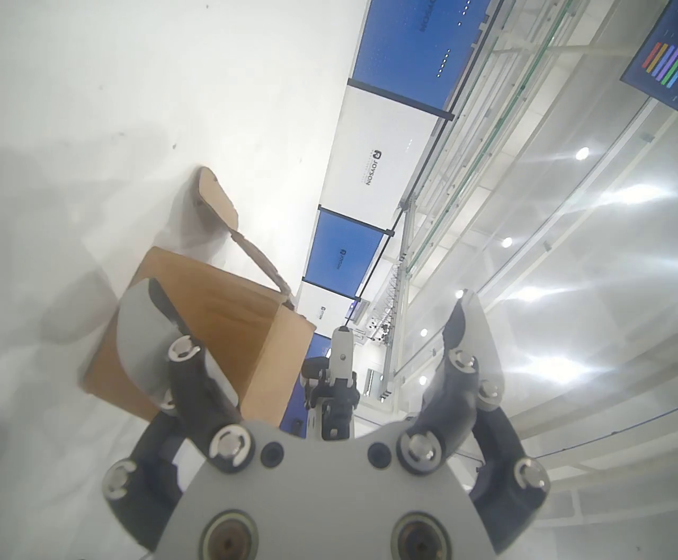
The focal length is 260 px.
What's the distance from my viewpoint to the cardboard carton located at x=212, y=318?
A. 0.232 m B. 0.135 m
B. 0.135 m
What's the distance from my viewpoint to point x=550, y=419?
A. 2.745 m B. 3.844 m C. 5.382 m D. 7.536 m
B. 3.844 m
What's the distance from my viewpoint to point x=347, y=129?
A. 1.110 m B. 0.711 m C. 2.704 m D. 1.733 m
C. 2.704 m
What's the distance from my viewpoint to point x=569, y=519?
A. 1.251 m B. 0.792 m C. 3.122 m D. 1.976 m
C. 3.122 m
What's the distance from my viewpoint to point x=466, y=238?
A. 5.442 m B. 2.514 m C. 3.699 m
A. 5.442 m
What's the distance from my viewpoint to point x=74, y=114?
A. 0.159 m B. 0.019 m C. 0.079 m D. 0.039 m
C. 0.079 m
